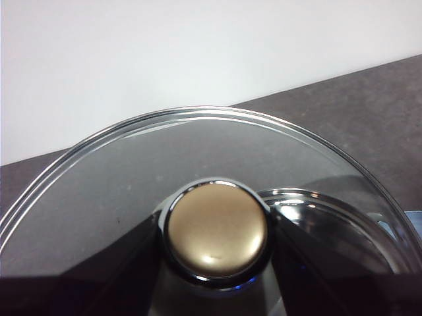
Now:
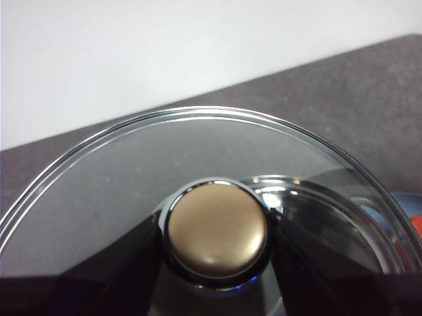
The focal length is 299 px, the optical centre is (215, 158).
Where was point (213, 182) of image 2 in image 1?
moved
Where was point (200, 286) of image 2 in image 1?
moved
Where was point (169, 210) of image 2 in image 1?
moved
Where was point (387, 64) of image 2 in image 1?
[405, 82]
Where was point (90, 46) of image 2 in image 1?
[117, 62]
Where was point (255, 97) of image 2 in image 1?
[273, 112]
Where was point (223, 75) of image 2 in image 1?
[242, 90]
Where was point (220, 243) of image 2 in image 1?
moved
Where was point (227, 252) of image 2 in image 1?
moved
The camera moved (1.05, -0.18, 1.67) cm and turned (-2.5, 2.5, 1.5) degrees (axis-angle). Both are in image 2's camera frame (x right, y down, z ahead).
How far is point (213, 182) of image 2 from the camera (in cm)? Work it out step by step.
Same point in image 1: it moved, so can't triangulate
Depth by eye ≈ 11.6 cm
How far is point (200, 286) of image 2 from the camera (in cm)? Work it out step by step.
Same point in image 1: it moved, so can't triangulate
Depth by eye ≈ 9.8 cm
